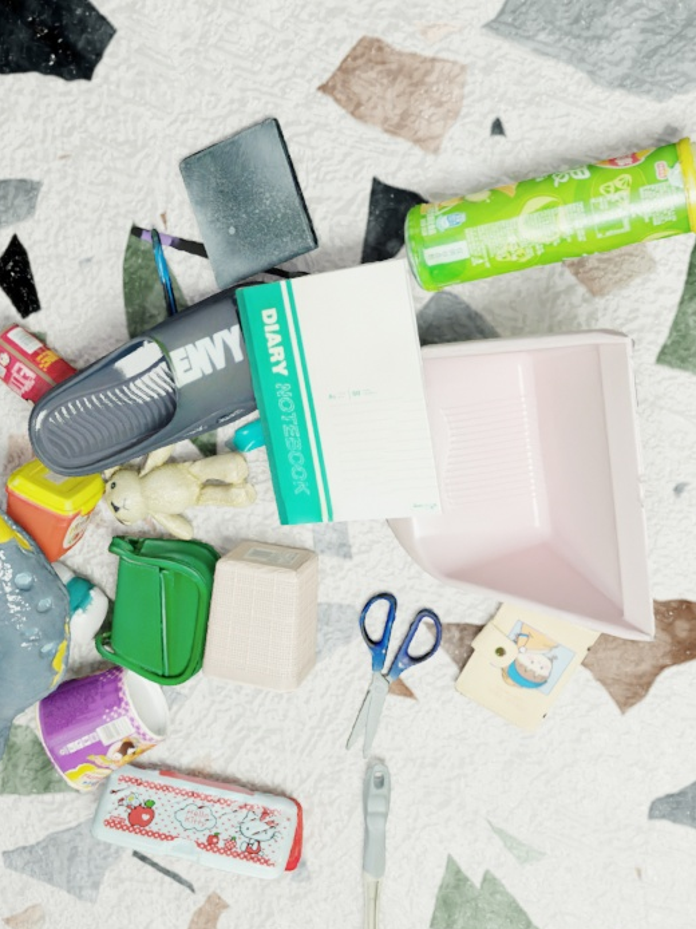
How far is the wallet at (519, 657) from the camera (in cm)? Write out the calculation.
Endpoints: (550, 615), (493, 712)
Real span ≈ 9.9 cm
Span in pixels = √((550 − 493)² + (712 − 615)²) = 113 px
Focal length ≈ 1230 px
Depth = focal length × real span ÷ span in pixels = 1230 × 9.9 ÷ 113 = 107.8 cm
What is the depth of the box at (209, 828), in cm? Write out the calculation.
Endpoints: (100, 799), (302, 843)
Real span ≈ 20.2 cm
Span in pixels = √((302 − 100)² + (843 − 799)²) = 207 px
Depth = focal length × real span ÷ span in pixels = 1230 × 20.2 ÷ 207 = 120.0 cm
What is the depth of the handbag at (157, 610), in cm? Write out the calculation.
Endpoints: (177, 539), (155, 683)
Real span ≈ 13.8 cm
Span in pixels = √((177 − 155)² + (683 − 539)²) = 146 px
Depth = focal length × real span ÷ span in pixels = 1230 × 13.8 ÷ 146 = 116.3 cm
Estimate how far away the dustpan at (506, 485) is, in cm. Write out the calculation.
Endpoints: (607, 331), (609, 634)
Real span ≈ 23.5 cm
Span in pixels = √((609 − 607)² + (634 − 331)²) = 303 px
Depth = focal length × real span ÷ span in pixels = 1230 × 23.5 ÷ 303 = 95.4 cm
